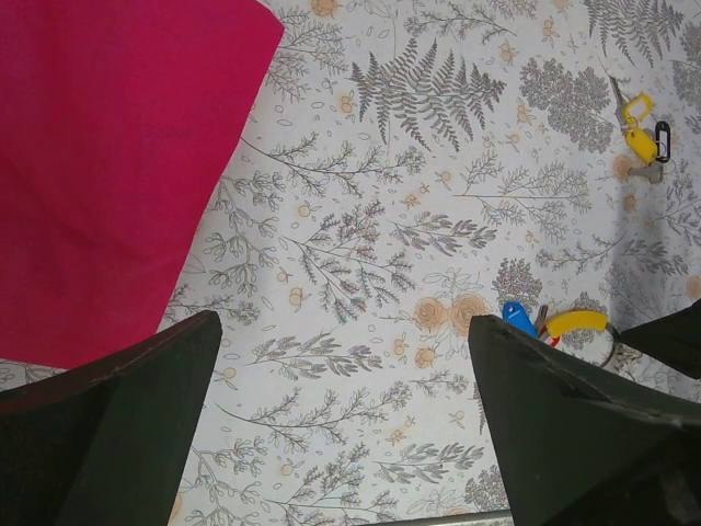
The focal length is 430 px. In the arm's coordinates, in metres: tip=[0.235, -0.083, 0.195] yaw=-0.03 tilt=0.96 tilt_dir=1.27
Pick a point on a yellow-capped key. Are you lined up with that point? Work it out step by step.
Yellow-capped key: pixel (573, 320)
Where the gripper would land if lowered straight down: (259, 301)
Error right in the picture ≈ 0.308 m
Error up in the picture ≈ -0.025 m
Picture right, in the arm's axes = (cos(yaw), sin(yaw)) = (cos(-0.03), sin(-0.03)) = (1.000, -0.030)
Picture up, in the arm's axes = (-sin(yaw), cos(yaw)) = (0.030, 1.000)
Move = error right × picture right + error up × picture up = 0.308 × (1.000, -0.030) + (-0.025) × (0.030, 1.000) = (0.307, -0.034) m
Target = tip + move = (0.235, -0.083) + (0.307, -0.034) = (0.542, -0.117) m
Length of the move = √(0.307² + (-0.034)²) = 0.309 m
Lined up (within 0.02 m)? 0.309 ≥ 0.02, so no
